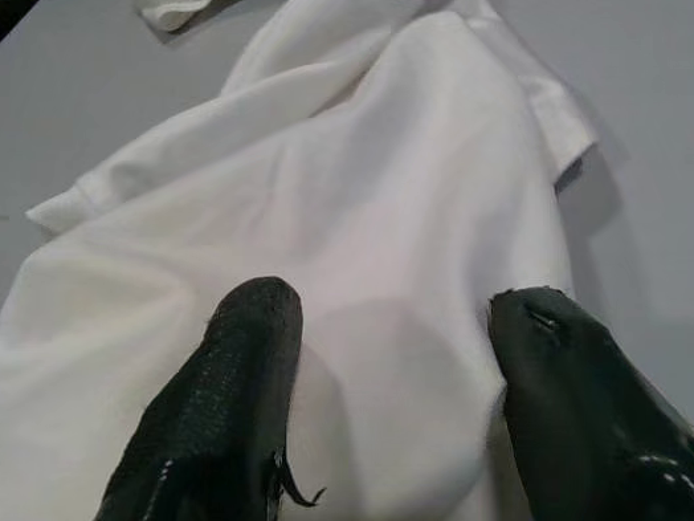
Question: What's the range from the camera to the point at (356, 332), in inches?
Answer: 4.2 in, roughly.

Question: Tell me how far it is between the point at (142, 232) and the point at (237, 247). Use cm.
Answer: I'd say 2.7 cm.

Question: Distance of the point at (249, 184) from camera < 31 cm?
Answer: yes

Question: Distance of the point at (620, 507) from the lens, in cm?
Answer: I'd say 6.1 cm.

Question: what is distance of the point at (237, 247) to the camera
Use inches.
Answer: The camera is 5.5 in from the point at (237, 247).

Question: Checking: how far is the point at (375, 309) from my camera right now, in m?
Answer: 0.110 m or so.

